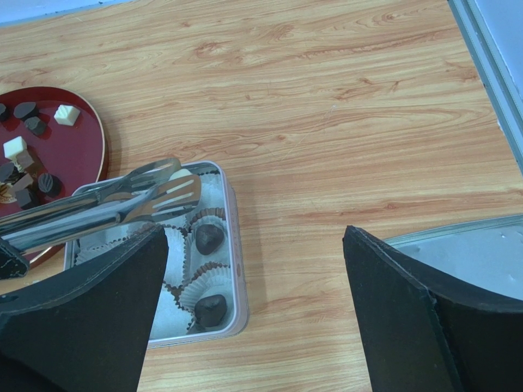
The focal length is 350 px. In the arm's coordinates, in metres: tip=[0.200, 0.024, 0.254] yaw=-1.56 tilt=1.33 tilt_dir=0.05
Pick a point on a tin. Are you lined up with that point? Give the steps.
Tin: pixel (237, 252)
Spot straight below the gripper: (291, 311)
Gap right in the picture ≈ -0.053 m
Gap up in the picture ≈ 0.057 m
Picture right, in the arm's axes = (cos(yaw), sin(yaw)) = (cos(-1.56), sin(-1.56)) = (0.011, -1.000)
Picture up, in the arm's axes = (-sin(yaw), cos(yaw)) = (1.000, 0.011)
Move = gap right × picture right + gap up × picture up = -0.053 × (0.011, -1.000) + 0.057 × (1.000, 0.011) = (0.056, 0.054) m
Goal = tip + move = (0.200, 0.024) + (0.056, 0.054) = (0.256, 0.078) m
Distance to move = √(0.056² + 0.054²) = 0.078 m
Lined up (within 0.02 m)? 0.078 ≥ 0.02, so no
